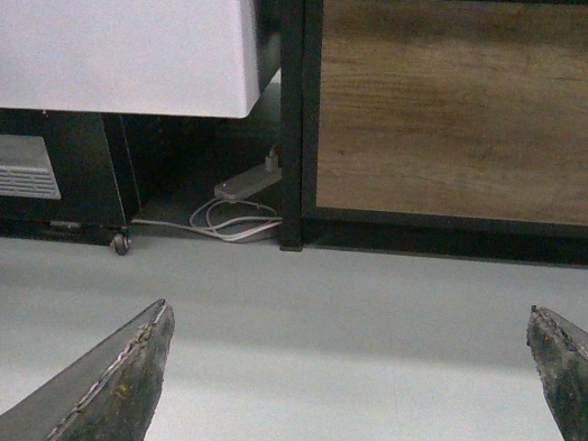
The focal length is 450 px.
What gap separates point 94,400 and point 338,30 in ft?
2.569

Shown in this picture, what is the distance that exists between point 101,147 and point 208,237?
29.7cm

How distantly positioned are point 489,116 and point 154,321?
832 mm

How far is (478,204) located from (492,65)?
26.7 centimetres

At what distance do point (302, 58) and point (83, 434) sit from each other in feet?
2.583

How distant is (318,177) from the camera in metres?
0.906

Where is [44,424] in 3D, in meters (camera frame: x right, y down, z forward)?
(-0.036, 0.029, 0.064)

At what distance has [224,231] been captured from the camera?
1036 millimetres

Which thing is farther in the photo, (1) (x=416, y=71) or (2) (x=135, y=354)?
(1) (x=416, y=71)

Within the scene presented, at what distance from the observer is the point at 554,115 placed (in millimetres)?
781

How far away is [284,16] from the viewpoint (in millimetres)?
748

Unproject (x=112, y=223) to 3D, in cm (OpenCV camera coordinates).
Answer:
(-39.5, 0.8, 98.9)

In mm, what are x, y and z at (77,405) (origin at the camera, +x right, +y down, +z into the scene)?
(-32, 28, 68)

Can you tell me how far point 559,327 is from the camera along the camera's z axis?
8.8 centimetres

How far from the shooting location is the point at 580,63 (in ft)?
2.391

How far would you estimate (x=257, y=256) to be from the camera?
984mm

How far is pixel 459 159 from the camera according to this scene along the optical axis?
84.8cm

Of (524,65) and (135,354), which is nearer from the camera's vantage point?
(135,354)

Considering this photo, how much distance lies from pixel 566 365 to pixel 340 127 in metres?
0.794

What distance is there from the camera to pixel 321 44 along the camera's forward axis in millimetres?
775

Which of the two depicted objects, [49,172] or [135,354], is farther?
[49,172]
